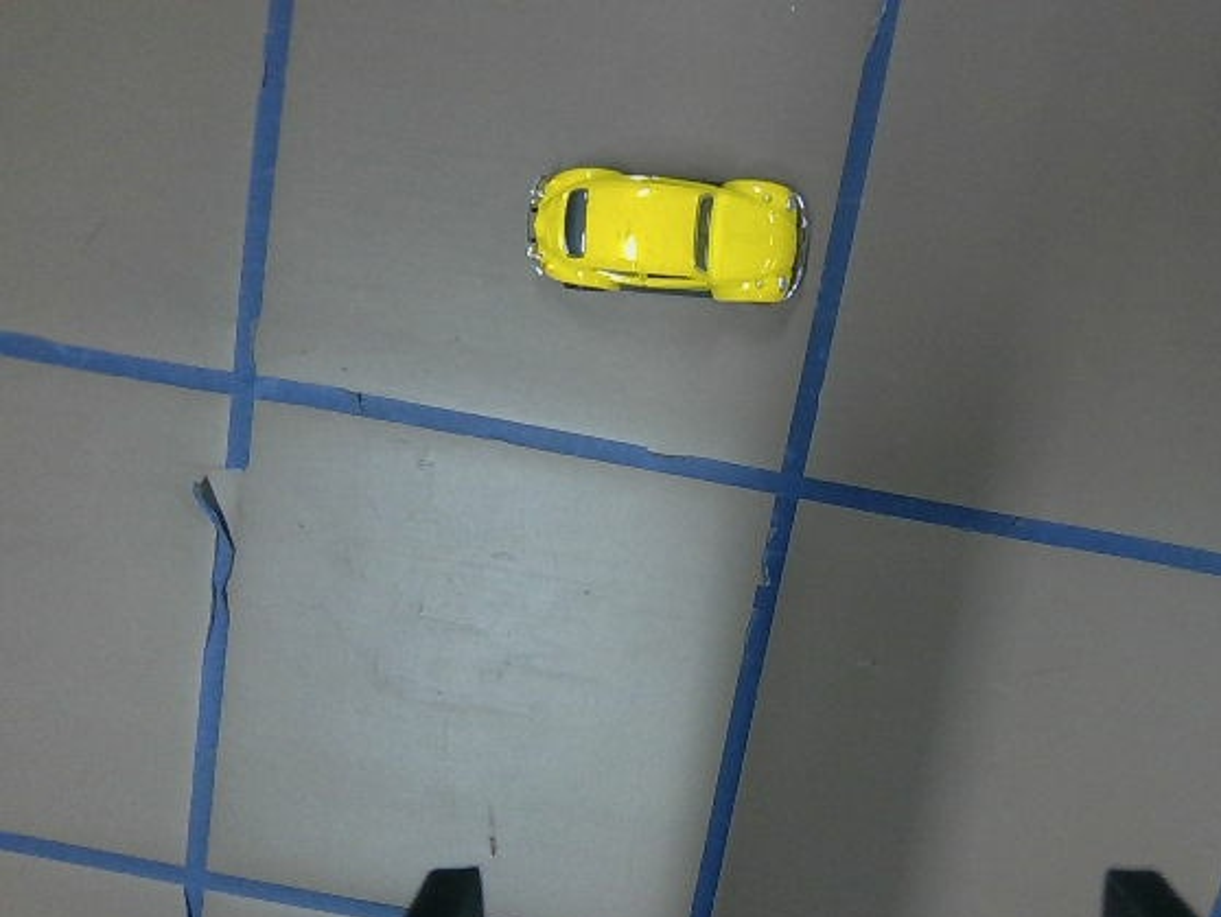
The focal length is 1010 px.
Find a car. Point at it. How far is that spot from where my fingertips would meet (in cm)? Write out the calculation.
Where the fingertips would meet: at (784, 892), depth ~ 16.0 cm
Car: at (609, 230), depth ~ 39.3 cm
Forward = object depth - fingertip depth = 39.3 - 16.0 = 23.3 cm
Right of the fingertips ~ -5.1 cm
Down from the fingertips ~ -17.2 cm
Distance = sqrt(forward**2 + right**2 + down**2) = sqrt(23.3**2 + (-5.1)**2 + (-17.2)**2) = 29.4 cm
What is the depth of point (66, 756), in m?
0.475
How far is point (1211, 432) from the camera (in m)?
0.436
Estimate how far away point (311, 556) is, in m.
0.455
